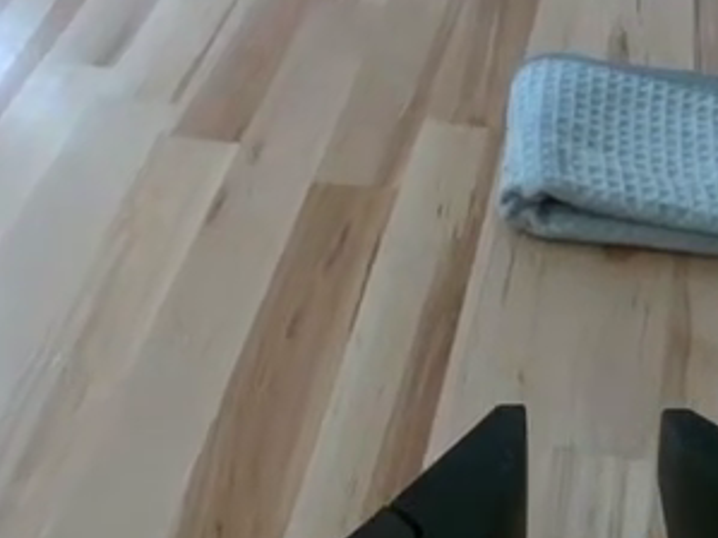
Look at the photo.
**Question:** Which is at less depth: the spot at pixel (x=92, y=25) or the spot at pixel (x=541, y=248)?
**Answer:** The spot at pixel (x=541, y=248)

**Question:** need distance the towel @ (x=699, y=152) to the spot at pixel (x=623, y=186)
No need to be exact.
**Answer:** 56 mm

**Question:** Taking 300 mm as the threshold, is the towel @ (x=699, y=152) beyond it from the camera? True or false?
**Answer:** True

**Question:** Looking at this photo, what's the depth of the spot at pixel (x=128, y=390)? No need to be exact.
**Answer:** 358 mm

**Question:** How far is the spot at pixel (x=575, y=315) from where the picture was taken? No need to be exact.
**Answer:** 360 mm

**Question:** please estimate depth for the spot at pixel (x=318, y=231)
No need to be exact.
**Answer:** 403 mm

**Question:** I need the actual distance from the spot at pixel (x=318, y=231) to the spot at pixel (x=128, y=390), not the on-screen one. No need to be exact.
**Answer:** 115 mm

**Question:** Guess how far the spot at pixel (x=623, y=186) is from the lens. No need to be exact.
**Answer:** 366 mm

